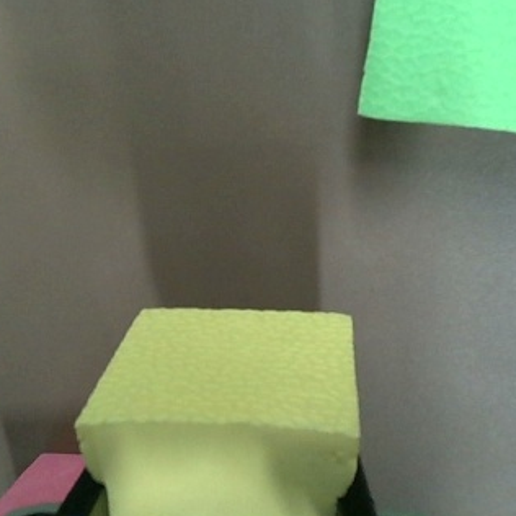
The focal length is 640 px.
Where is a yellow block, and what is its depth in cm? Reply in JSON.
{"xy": [217, 427], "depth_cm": 12.7}
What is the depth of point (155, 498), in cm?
13.4
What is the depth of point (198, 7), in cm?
22.5
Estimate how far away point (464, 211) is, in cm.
22.4
